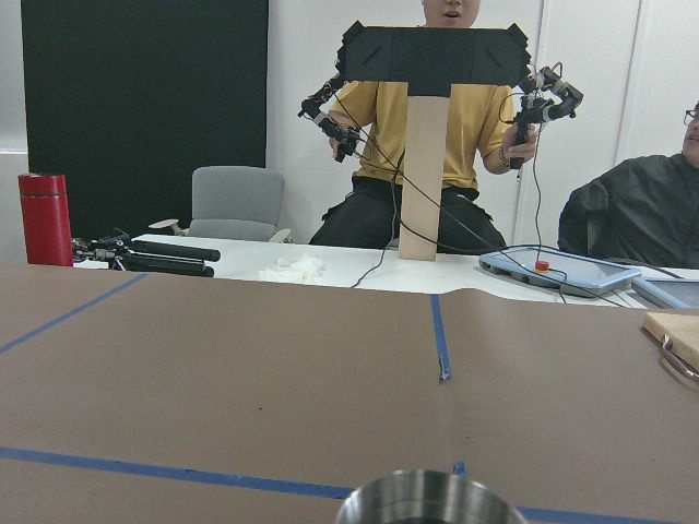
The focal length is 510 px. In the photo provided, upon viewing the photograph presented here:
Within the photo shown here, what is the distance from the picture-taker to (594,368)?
47.8 cm

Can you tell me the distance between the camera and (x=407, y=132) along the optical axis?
1212 mm

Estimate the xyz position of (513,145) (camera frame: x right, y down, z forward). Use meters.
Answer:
(0.437, -0.318, 1.355)

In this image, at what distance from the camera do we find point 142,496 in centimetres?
29.1

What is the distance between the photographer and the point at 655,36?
2267mm

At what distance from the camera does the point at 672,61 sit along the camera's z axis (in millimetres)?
2288

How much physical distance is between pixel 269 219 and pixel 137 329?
6.010ft

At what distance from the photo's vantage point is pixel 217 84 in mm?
2344

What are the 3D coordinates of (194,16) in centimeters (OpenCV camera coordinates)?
(-69.5, -111.2, 227.2)

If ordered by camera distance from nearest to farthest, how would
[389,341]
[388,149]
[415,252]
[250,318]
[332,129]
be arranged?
[389,341] → [250,318] → [415,252] → [332,129] → [388,149]

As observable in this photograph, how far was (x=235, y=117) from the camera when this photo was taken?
7.804ft

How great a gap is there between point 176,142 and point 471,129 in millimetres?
1448

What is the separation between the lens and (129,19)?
227.6 centimetres

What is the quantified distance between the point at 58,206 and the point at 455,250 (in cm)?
86.2

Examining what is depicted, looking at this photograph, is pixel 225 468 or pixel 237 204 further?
pixel 237 204

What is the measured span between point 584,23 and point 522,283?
1.756 meters

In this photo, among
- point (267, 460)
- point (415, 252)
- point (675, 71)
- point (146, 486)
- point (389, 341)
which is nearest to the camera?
point (146, 486)

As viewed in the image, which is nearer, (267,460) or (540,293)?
(267,460)

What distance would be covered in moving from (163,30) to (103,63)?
0.325 metres

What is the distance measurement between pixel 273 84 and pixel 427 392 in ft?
7.486

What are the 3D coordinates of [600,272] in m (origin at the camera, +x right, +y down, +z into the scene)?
(0.542, 0.016, 1.101)

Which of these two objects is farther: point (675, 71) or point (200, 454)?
point (675, 71)

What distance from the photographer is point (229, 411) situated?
1.255 ft
